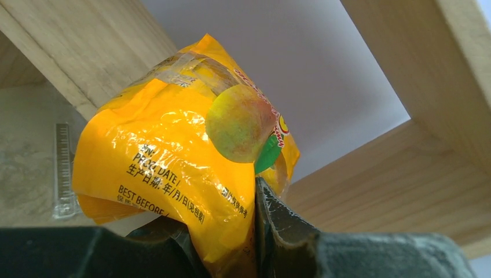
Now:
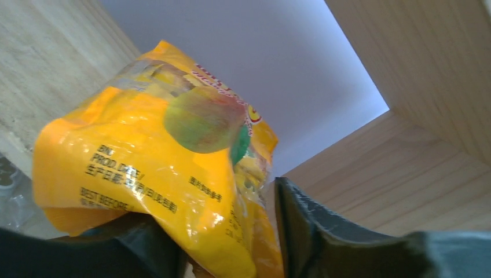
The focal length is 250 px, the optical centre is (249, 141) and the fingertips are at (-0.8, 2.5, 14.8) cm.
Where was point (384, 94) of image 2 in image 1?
[405, 104]
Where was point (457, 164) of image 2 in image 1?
[464, 172]
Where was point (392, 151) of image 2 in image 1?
[410, 158]
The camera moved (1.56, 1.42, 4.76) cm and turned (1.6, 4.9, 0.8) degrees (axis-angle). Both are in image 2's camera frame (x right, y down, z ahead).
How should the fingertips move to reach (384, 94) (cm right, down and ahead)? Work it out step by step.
Match in image 1: (405, 104)
Lens distortion: small
Corrected for the turn = (405, 104) rotated by (-1.6, -4.9, -0.8) degrees = (376, 111)
Disparity in y = 111 - 94 = 17 px
Pixels from centre = 111 - 141 = -30 px
Depth = (focal length · move down - pixels from centre · move ahead) / disparity = (250 · 1.42 - (-30) · 4.76) / 17 = (355 - (-142.8)) / 17 = 497.8 / 17 = 29.3 cm
Right of the camera ≈ 16.1 cm
Down from the camera ≈ -5.6 cm
From the fingertips = (right, down, depth) - fingertips = (16.1, -5.6, 29.3) - (-0.8, 2.5, 14.8) = (16.9, -8.1, 14.5) cm
Is that point where the fingertips would close? no
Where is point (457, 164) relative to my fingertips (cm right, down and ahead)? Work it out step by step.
Match in image 1: (464, 172)
Lens distortion: small
Corrected for the turn = (464, 172) rotated by (-1.6, -4.9, -0.8) degrees = (430, 174)
Disparity in x = 430 - 457 = -27 px
Pixels from centre = 430 - 249 = 181 px
Depth = (focal length · move right - pixels from centre · move ahead) / disparity = (250 · 1.56 - 181 · 4.76) / (-27) = (390 - 861.56) / (-27) = -471.56 / (-27) = 17.5 cm
Right of the camera ≈ 14.8 cm
Down from the camera ≈ 1.6 cm
From the fingertips = (right, down, depth) - fingertips = (14.8, 1.6, 17.5) - (-0.8, 2.5, 14.8) = (15.6, -0.9, 2.7) cm
Is that point where the fingertips would close? no
